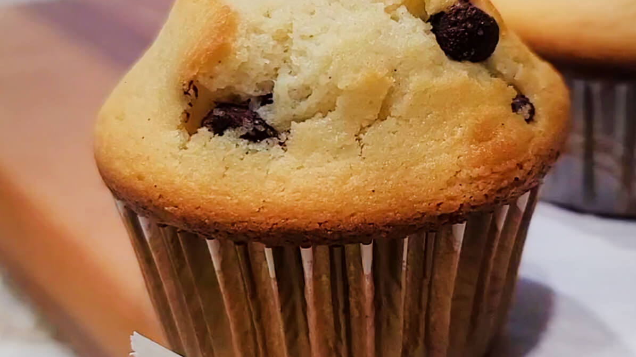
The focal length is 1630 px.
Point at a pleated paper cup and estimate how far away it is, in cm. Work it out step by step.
Location: (336, 308)
Edges: (158, 312), (507, 306)
Size in pixels = √((507 - 158)² + (312 - 306)²) = 349 px
Real size ≈ 5.4 cm
Distance = focal length · real size / size in pixels = 1630 · 5.4 / 349 = 25.2 cm
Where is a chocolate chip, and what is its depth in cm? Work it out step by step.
Location: (239, 121)
Edges: (205, 114), (277, 133)
Size in pixels = √((277 - 205)² + (133 - 114)²) = 74 px
Real size ≈ 1.1 cm
Distance = focal length · real size / size in pixels = 1630 · 1.1 / 74 = 24.2 cm
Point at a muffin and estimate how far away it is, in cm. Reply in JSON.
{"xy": [332, 169], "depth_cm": 23.7}
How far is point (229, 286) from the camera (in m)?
0.247
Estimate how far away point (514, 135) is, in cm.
24.7
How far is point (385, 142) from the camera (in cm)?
23.9
